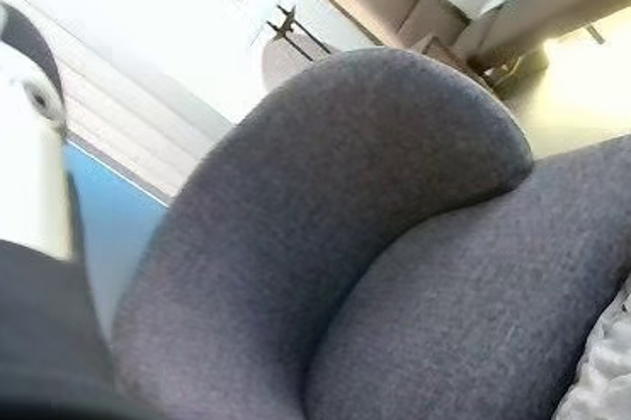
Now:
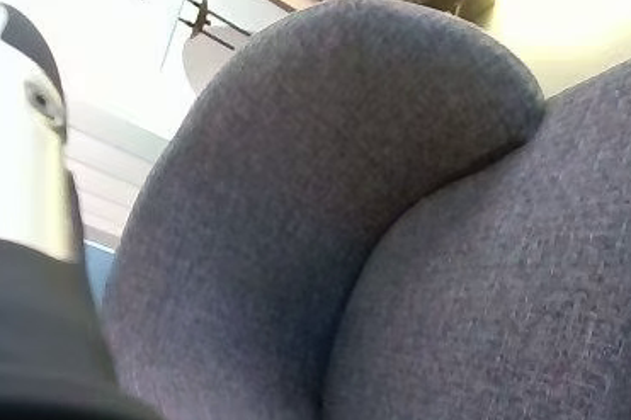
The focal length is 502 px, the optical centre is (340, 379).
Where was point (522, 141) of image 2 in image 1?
[510, 189]
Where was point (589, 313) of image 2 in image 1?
[513, 320]
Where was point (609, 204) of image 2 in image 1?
[548, 247]
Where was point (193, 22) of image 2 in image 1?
[278, 27]
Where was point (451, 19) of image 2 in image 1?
[470, 83]
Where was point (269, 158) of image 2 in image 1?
[312, 158]
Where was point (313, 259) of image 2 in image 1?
[330, 249]
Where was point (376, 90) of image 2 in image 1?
[406, 124]
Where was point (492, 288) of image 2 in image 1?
[455, 294]
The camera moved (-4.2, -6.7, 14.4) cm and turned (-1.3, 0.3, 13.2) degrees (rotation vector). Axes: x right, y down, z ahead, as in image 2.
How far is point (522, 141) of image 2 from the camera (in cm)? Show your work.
Match in image 1: (510, 189)
Lens distortion: small
Without the rotation = (510, 189) rotated by (1.3, -0.3, -13.2) degrees = (459, 142)
Shift in x = 459 - 522 = -63 px
Pixels from centre = 459 - 340 = 119 px
Depth = (focal length * move right - pixels from centre * move ahead) / shift = (502 * (-4.2) - 119 * 14.4) / (-63) = (-2108.4 - 1713.6) / (-63) = -3822 / (-63) = 60.7 cm
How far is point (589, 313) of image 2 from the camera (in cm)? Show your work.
Match in image 1: (513, 320)
Lens distortion: small
Without the rotation = (513, 320) rotated by (1.3, -0.3, -13.2) degrees = (491, 271)
Shift in x = 491 - 589 = -98 px
Pixels from centre = 491 - 340 = 151 px
Depth = (focal length * move right - pixels from centre * move ahead) / shift = (502 * (-4.2) - 151 * 14.4) / (-98) = (-2108.4 - 2174.4) / (-98) = -4282.8 / (-98) = 43.7 cm
